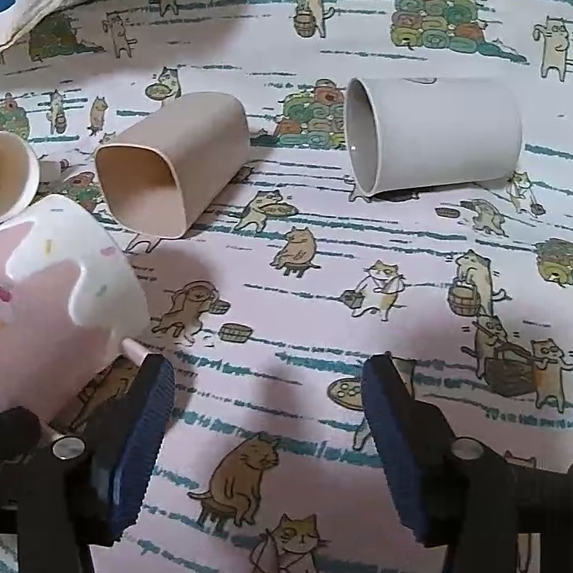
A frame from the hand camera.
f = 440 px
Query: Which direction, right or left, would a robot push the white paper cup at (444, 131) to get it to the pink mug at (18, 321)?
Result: Left
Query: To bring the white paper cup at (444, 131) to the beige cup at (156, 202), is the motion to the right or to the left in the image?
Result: Left
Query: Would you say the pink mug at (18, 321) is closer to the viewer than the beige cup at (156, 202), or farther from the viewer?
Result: Closer
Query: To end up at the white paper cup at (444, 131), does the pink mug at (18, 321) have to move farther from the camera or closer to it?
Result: Farther
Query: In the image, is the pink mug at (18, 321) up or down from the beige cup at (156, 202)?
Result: Down
